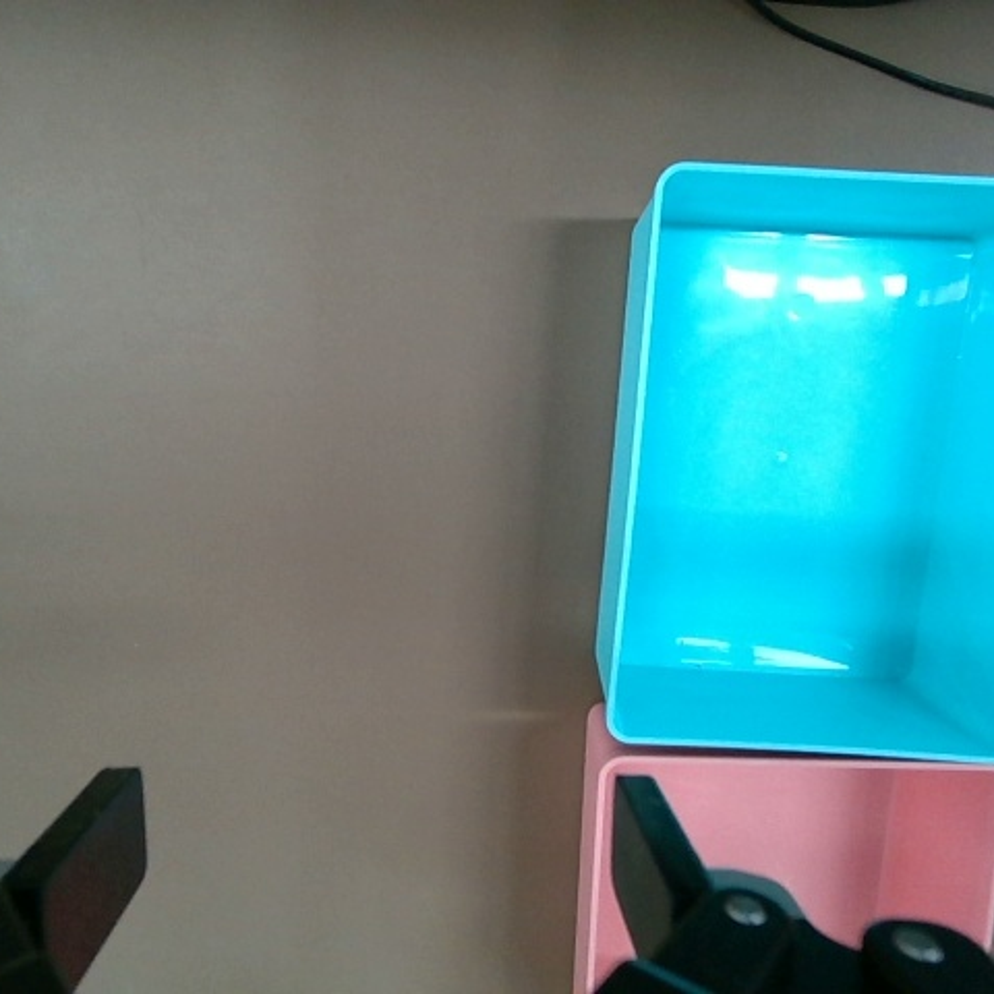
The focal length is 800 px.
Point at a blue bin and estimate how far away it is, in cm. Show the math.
Pixel: (624, 477)
Edges: (831, 755), (863, 172)
Size in pixels = √((863 − 831)² + (755 − 172)²) = 584 px
Physical size ≈ 31.6 cm
Depth = focal length × physical size ÷ size in pixels = 800 × 31.6 ÷ 584 = 43.3 cm
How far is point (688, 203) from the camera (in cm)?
46.8
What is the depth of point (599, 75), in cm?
49.4
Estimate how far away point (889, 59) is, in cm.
48.7
